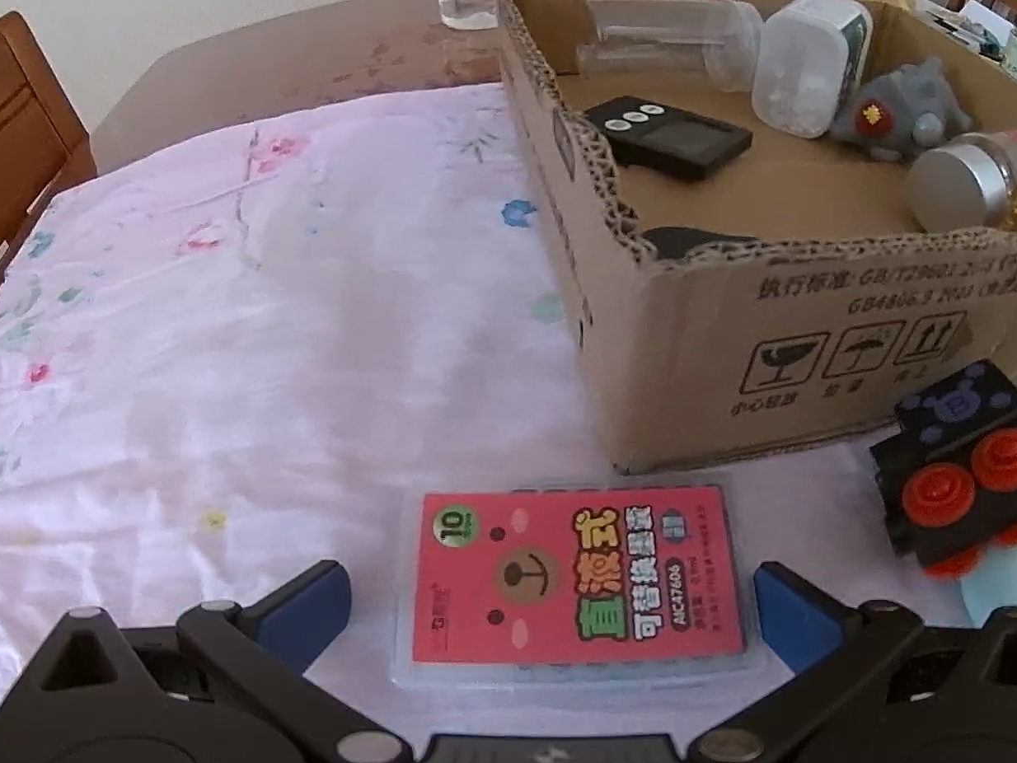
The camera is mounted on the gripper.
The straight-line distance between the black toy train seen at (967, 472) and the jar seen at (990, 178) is 12.9 centimeters.
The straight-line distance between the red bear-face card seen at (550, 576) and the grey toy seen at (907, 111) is 24.2 centimeters.
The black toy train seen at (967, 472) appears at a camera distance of 12.7 centimeters.
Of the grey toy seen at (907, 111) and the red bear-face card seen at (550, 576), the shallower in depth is the red bear-face card.
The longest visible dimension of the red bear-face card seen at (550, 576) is 7.8 centimeters.
